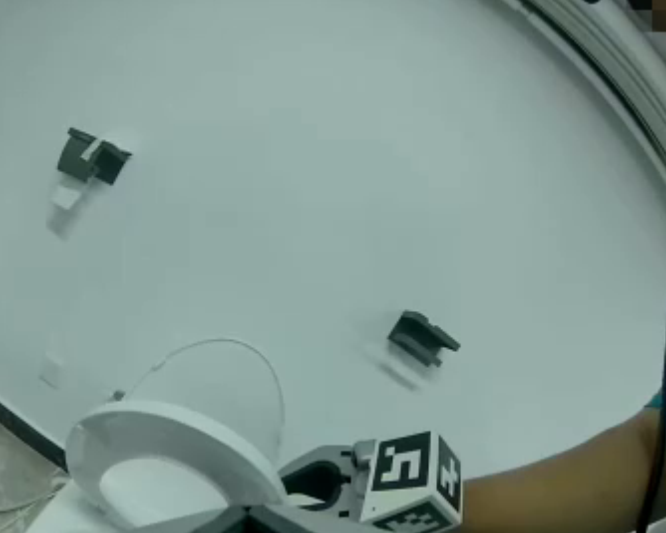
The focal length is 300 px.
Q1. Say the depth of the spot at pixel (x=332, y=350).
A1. 0.886 meters.

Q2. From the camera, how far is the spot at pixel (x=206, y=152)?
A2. 0.871 meters.

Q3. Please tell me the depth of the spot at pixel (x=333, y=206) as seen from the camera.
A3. 0.929 meters.

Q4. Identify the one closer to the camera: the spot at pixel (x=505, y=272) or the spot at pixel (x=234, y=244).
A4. The spot at pixel (x=234, y=244).

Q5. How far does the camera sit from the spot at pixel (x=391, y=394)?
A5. 0.915 meters.

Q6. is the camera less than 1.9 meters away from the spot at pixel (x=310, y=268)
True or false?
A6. True.

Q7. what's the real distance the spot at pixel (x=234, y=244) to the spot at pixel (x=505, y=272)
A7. 0.880 meters.

